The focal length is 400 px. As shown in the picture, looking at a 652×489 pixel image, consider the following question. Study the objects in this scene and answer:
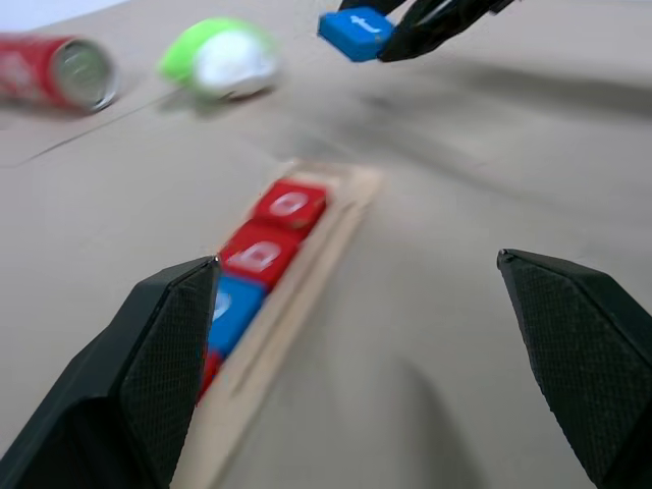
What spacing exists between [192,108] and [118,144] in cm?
6.1

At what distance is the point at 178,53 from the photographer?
0.912 feet

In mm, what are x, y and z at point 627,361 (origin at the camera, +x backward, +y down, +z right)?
(-60, 18, 45)

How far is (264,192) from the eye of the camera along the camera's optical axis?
224 mm

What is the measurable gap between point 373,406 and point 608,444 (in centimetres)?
7.7

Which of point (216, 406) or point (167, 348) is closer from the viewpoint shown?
point (167, 348)

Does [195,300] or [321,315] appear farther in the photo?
[321,315]

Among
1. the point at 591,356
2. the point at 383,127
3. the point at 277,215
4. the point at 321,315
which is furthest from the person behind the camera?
the point at 383,127

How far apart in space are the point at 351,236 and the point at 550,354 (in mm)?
120

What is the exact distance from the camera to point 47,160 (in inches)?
10.67

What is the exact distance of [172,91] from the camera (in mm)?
333

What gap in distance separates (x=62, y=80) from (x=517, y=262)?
0.338 meters

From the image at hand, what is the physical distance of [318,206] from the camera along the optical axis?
197 millimetres

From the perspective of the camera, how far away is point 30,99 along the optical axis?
310 mm

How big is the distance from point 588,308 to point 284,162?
197mm

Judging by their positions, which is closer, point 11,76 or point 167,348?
point 167,348

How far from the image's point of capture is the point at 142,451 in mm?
60

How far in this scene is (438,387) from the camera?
0.437ft

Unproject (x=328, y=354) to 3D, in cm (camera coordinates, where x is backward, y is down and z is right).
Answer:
(-14.7, 4.0, 0.1)

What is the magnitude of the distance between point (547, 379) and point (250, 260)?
0.405 feet

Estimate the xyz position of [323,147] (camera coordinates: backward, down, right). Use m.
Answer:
(-0.249, -0.061, -0.002)

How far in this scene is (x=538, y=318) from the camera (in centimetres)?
8.5

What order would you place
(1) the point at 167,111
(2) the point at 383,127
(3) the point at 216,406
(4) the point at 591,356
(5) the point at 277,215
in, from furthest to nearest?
(1) the point at 167,111, (2) the point at 383,127, (5) the point at 277,215, (3) the point at 216,406, (4) the point at 591,356
